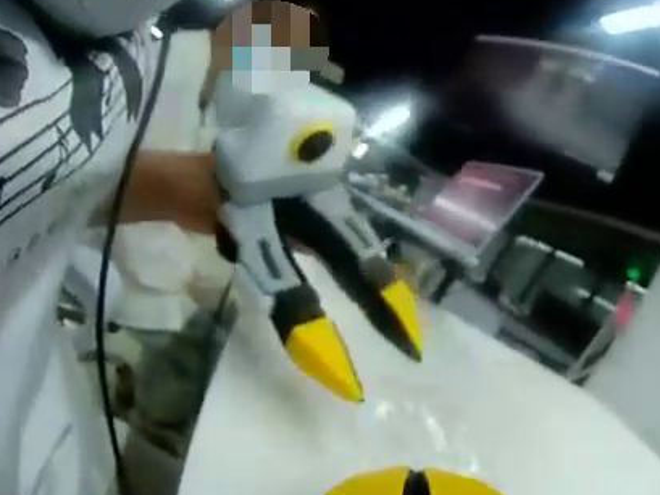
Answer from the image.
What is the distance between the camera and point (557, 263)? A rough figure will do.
~362 centimetres

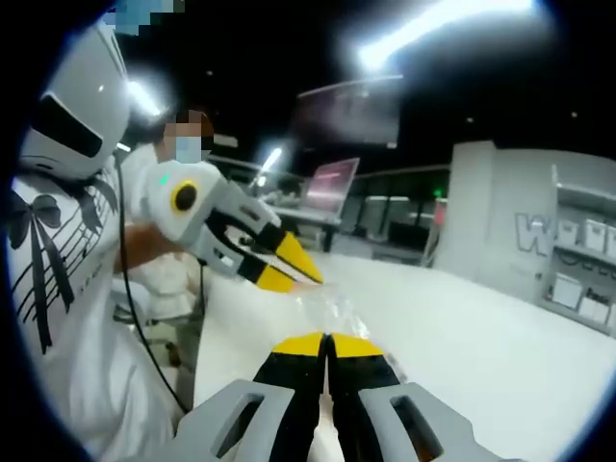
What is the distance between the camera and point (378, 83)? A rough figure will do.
~65 centimetres

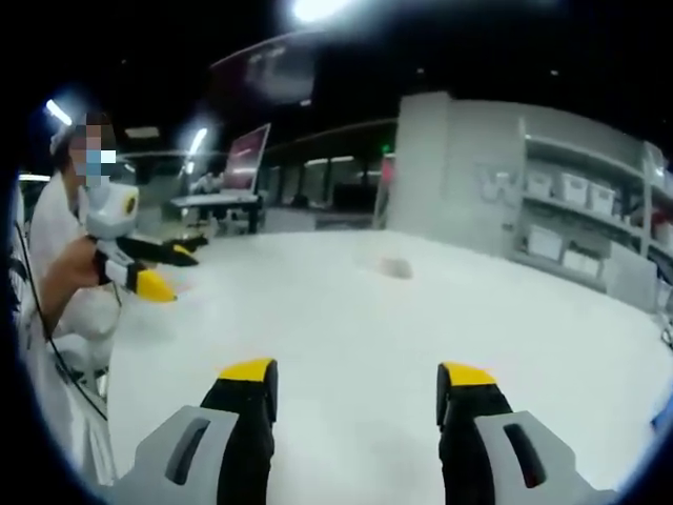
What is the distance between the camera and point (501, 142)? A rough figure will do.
~244 centimetres

